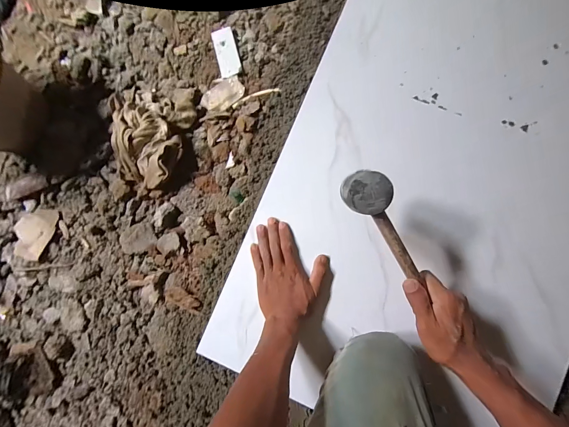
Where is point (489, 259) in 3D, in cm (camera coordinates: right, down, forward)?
(36.2, 8.2, 50.2)

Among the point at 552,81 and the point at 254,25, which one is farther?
the point at 254,25

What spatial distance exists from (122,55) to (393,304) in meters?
0.79

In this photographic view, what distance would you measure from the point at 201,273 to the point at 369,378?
36.9cm

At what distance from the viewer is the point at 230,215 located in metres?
0.60

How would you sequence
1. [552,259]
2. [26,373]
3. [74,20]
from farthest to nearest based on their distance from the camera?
1. [74,20]
2. [26,373]
3. [552,259]

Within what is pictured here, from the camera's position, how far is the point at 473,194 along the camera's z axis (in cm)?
51.1

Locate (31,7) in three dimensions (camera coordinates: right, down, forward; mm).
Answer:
(-595, -484, 666)

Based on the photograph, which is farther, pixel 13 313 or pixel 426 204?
pixel 13 313

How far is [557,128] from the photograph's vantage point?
0.51m

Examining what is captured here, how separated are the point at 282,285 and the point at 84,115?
575 mm

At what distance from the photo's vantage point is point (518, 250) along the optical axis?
49.9 cm

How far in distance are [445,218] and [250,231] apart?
358mm

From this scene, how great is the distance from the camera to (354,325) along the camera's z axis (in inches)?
20.12

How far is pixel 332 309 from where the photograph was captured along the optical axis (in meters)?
0.52

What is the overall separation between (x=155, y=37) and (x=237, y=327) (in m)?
0.64

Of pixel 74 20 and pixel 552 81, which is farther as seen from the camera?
pixel 74 20

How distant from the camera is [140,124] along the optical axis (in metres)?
0.57

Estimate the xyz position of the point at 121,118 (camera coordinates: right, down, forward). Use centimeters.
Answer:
(-33.2, -19.2, 57.7)

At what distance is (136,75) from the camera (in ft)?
2.10

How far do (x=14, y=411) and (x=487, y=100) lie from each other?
3.722 feet

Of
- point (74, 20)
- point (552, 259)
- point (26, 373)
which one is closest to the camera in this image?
point (552, 259)

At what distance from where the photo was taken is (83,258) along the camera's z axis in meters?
0.61
